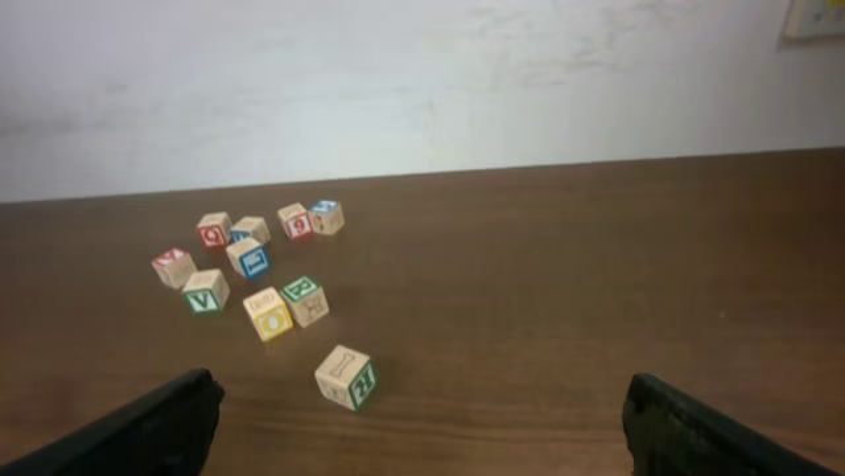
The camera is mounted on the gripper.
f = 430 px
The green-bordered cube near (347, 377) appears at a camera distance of 11.8 in.
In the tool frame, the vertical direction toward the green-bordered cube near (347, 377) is down.
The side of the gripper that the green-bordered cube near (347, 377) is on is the left.
